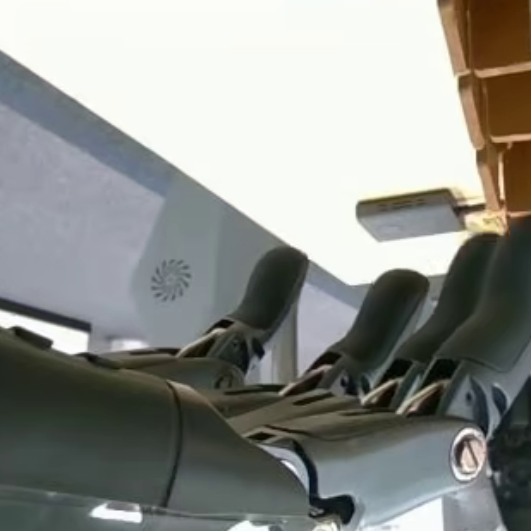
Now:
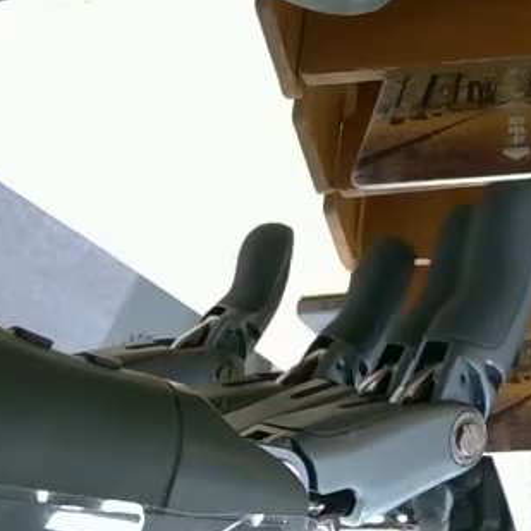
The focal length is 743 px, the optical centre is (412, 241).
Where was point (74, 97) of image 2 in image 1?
[158, 12]
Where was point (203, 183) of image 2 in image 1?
[275, 92]
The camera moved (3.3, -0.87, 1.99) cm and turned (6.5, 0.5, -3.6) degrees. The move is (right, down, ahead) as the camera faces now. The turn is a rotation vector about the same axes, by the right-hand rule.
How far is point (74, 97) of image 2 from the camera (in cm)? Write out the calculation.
Match in image 1: (158, 12)
Lens distortion: small
Corrected for the turn = (158, 12) rotated by (-6.5, -0.5, 3.6) degrees = (170, 86)
Parallax in x = 170 - 74 = 96 px
Pixels from centre = 170 - 412 = -242 px
Depth = (focal length · move right - pixels from centre · move ahead) / parallax = (743 · 3.3 - (-242) · 1.99) / 96 = (2451.9 - (-481.58)) / 96 = 2933.48 / 96 = 30.6 cm
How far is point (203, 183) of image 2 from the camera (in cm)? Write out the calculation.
Match in image 1: (275, 92)
Lens distortion: small
Corrected for the turn = (275, 92) rotated by (-6.5, -0.5, 3.6) degrees = (277, 170)
Parallax in x = 277 - 203 = 74 px
Pixels from centre = 277 - 412 = -135 px
Depth = (focal length · move right - pixels from centre · move ahead) / parallax = (743 · 3.3 - (-135) · 1.99) / 74 = (2451.9 - (-268.65)) / 74 = 2720.55 / 74 = 36.8 cm
